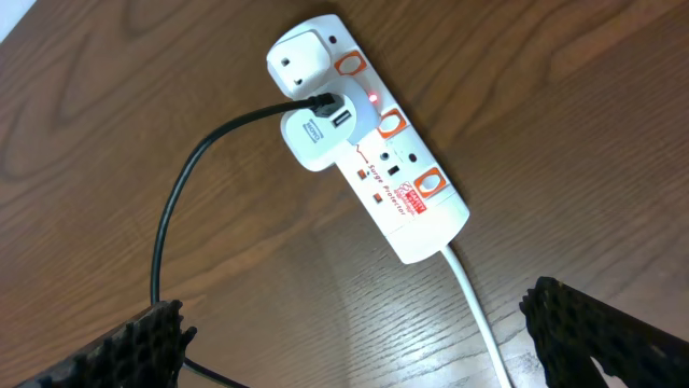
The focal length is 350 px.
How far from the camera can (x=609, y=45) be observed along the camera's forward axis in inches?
9.67

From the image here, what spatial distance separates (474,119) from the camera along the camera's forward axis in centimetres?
27.6

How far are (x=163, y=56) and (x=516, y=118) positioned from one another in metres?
0.320

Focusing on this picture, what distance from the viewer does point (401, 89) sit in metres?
0.285

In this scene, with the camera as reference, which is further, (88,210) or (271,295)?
(88,210)

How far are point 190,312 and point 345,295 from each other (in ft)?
0.566

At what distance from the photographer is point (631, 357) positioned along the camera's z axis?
0.061 metres

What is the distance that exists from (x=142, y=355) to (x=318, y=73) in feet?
0.753

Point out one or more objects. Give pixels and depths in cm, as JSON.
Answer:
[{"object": "white socket", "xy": [415, 189], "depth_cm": 26.9}]

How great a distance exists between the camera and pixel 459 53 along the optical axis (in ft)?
0.892

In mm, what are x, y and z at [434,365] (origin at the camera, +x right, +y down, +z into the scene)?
(84, 155, 311)

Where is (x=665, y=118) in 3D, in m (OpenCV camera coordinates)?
(0.229, -0.052, 0.244)

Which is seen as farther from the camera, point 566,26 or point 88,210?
point 88,210

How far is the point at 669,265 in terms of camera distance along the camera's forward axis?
0.257 meters

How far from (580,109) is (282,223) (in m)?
0.259

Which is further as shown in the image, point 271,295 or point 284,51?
point 271,295

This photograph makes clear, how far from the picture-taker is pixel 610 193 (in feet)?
0.848

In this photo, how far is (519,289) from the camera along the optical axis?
28.5 cm
